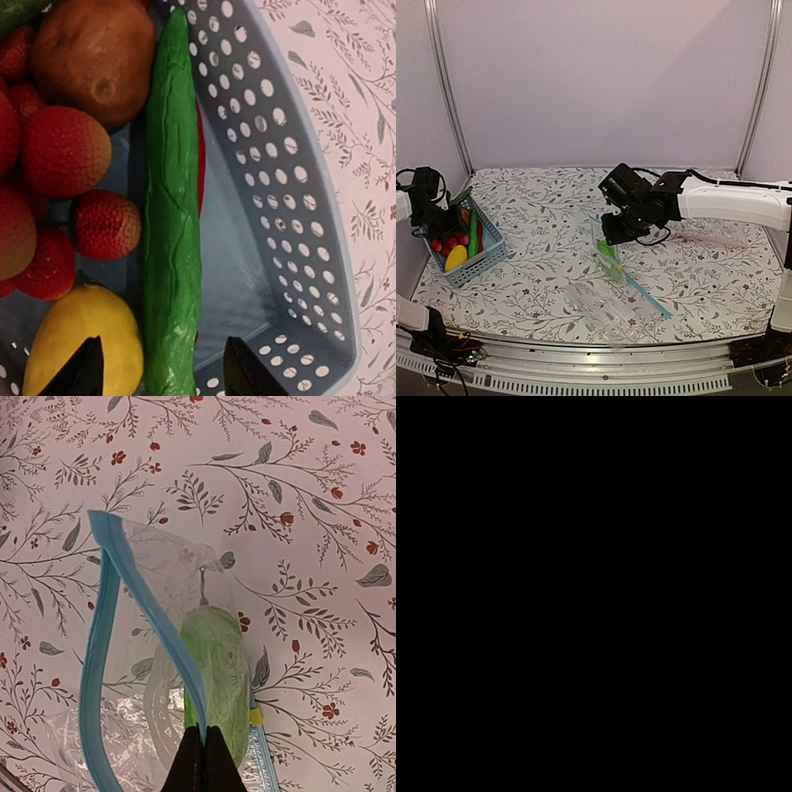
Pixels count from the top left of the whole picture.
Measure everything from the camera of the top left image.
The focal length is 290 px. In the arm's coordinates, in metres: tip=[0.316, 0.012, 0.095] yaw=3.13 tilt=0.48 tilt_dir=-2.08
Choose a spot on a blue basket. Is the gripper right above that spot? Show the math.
Blue basket: pixel (294, 215)
Where the gripper would land: (130, 280)
Gap right in the picture: about 0.082 m
Gap up in the picture: about 0.044 m
Picture right, in the arm's axes = (cos(yaw), sin(yaw)) = (cos(3.13), sin(3.13)) = (-1.000, 0.012)
Picture up, in the arm's axes = (-sin(yaw), cos(yaw)) = (-0.012, -1.000)
Move = gap right * picture right + gap up * picture up = 0.082 * (-1.000, 0.012) + 0.044 * (-0.012, -1.000) = (-0.083, -0.043) m
Goal = tip + move = (0.316, 0.012) + (-0.083, -0.043) = (0.233, -0.031) m
Length of the move = sqrt((-0.083)^2 + (-0.043)^2) = 0.093 m
Lined up (within 0.02 m)? 0.093 >= 0.02, so no
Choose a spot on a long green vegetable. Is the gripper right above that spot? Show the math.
Long green vegetable: pixel (170, 215)
Where the gripper would land: (130, 280)
Gap right in the picture: about 0.014 m
Gap up in the picture: about 0.045 m
Picture right, in the arm's axes = (cos(yaw), sin(yaw)) = (cos(3.13), sin(3.13)) = (-1.000, 0.012)
Picture up, in the arm's axes = (-sin(yaw), cos(yaw)) = (-0.012, -1.000)
Move = gap right * picture right + gap up * picture up = 0.014 * (-1.000, 0.012) + 0.045 * (-0.012, -1.000) = (-0.015, -0.045) m
Goal = tip + move = (0.316, 0.012) + (-0.015, -0.045) = (0.301, -0.033) m
Length of the move = sqrt((-0.015)^2 + (-0.045)^2) = 0.047 m
Lined up (within 0.02 m)? 0.047 >= 0.02, so no
